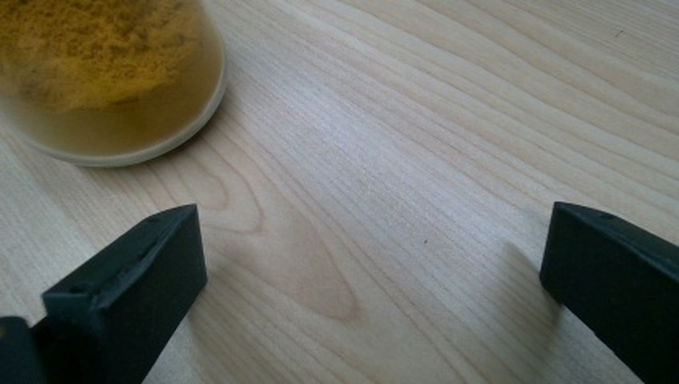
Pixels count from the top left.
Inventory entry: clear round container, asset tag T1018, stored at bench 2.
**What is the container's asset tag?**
T1018

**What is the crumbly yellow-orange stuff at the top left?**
A powder

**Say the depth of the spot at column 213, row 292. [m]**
About 0.102 metres from the camera.

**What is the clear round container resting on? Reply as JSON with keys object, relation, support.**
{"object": "clear round container", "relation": "on", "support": "pale wood-grain surface"}

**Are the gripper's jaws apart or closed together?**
Apart

